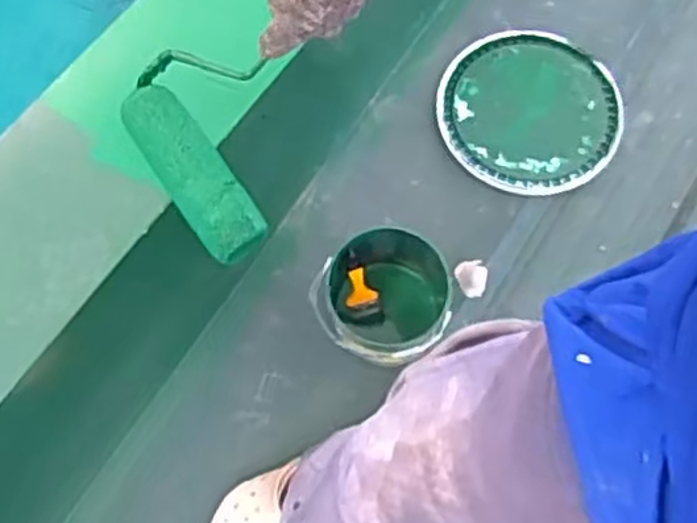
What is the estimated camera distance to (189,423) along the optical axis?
1.339m

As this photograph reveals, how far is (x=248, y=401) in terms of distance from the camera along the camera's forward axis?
4.465ft

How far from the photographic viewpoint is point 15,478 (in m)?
1.283

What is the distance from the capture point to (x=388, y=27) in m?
1.510

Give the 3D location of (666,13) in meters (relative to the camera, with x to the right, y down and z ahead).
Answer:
(0.592, -0.467, 1.583)

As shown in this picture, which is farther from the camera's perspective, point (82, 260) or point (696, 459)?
point (82, 260)

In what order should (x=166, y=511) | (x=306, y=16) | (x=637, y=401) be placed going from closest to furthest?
(x=637, y=401) < (x=306, y=16) < (x=166, y=511)

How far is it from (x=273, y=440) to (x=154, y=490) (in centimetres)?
20.4

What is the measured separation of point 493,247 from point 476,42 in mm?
395

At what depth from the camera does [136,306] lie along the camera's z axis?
4.412 ft

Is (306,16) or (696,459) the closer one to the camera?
(696,459)

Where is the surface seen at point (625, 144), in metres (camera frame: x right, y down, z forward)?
(0.501, -0.218, 1.560)

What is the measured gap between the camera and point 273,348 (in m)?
1.405

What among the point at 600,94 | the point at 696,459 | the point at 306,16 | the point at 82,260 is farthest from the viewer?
the point at 600,94

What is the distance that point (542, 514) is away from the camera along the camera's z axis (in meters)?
0.519

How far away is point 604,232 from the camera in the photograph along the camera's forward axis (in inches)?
58.32

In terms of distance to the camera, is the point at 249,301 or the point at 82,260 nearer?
the point at 82,260

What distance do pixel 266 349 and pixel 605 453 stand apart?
3.184 feet

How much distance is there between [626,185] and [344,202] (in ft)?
1.664

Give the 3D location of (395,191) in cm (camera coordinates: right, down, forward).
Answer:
(8.1, -12.5, 147.0)

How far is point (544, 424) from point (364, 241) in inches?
28.95

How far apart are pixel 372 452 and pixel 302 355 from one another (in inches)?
29.95

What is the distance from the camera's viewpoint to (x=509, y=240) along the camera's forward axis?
144.3 cm
